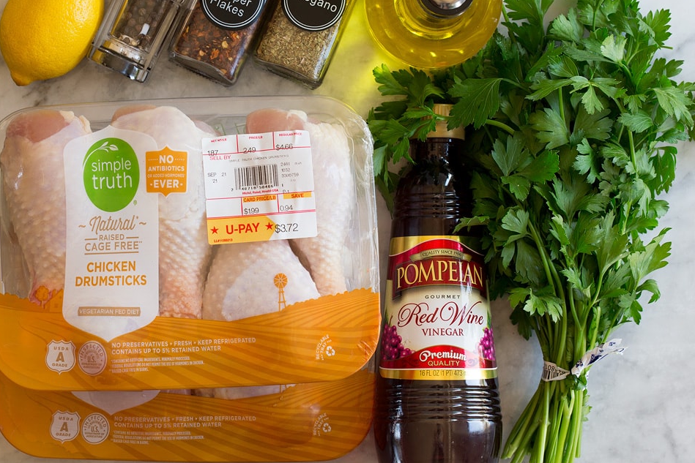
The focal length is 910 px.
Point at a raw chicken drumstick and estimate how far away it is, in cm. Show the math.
Position in the image: (177, 210)
Endpoints: (165, 106), (190, 317)
Apparent size = √((190 - 165)² + (317 - 106)²) = 212 px
Real size ≈ 12.6 cm
Distance from the camera = focal length × real size / apparent size = 910 × 12.6 / 212 = 54.1 cm
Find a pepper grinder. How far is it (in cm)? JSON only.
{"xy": [146, 4], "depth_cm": 58.3}
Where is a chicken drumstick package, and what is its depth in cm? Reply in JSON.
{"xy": [180, 243], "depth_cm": 53.9}
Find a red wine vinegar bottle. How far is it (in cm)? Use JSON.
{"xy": [435, 327], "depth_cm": 54.4}
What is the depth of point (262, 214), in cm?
53.5
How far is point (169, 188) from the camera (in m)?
0.537
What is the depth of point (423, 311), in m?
0.547
